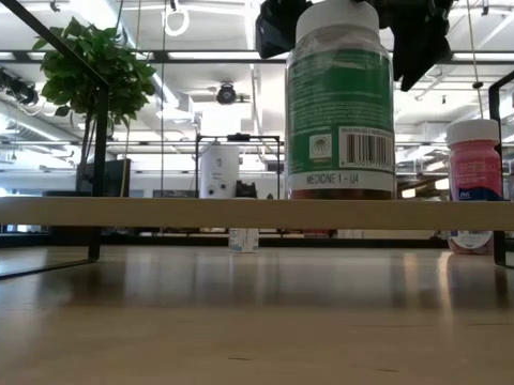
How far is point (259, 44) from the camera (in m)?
0.312
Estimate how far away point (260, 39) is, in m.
0.303
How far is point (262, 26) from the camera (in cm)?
29.1
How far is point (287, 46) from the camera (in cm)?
31.9
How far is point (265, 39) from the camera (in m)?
0.298
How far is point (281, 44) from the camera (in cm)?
32.2
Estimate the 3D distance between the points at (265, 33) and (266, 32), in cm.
0.1
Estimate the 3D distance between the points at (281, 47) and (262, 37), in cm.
3.0
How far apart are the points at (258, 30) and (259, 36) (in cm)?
0.5
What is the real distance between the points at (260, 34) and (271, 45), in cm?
2.5
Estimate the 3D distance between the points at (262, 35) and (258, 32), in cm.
1.0
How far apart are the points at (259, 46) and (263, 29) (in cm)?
2.3
